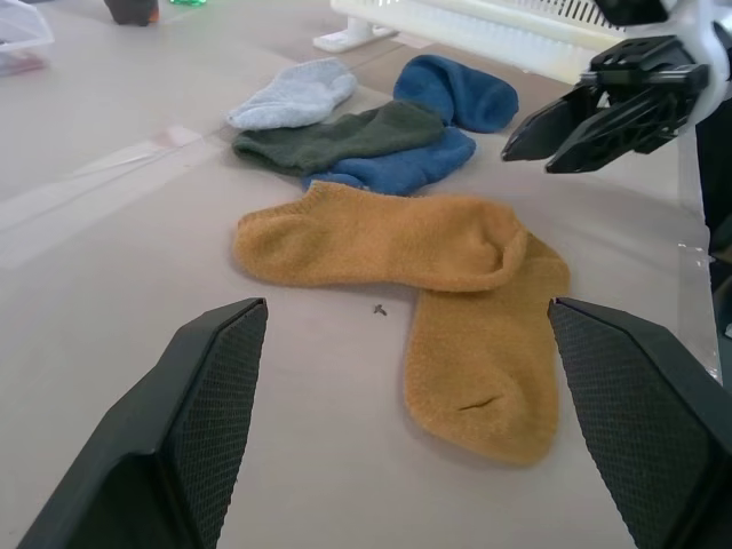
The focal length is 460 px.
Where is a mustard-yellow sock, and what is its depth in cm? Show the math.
Location: (344, 235)
Opposite edges: (237, 231), (525, 242)
Size in the image = √((525 - 237)² + (242 - 231)²) = 288 px
Physical size ≈ 17.2 cm
Depth = focal length × physical size / size in the image = 460 × 17.2 / 288 = 27.5 cm
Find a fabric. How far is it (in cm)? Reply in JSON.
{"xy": [397, 126], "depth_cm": 37.8}
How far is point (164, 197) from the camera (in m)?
0.29
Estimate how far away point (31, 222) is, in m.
0.26
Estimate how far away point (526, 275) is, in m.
0.27
